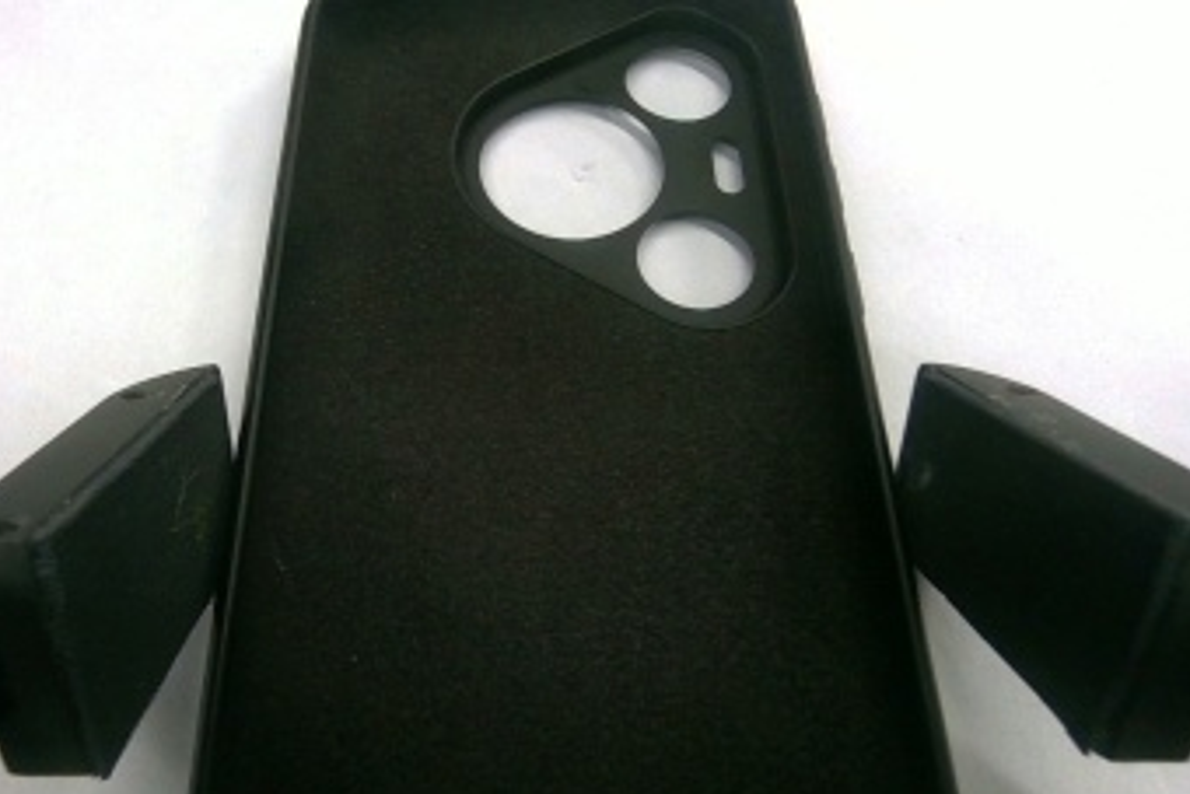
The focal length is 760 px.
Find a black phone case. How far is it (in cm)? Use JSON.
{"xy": [568, 638], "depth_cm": 8.4}
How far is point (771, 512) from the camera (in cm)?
8.9
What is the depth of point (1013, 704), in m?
0.088
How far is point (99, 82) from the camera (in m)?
0.131
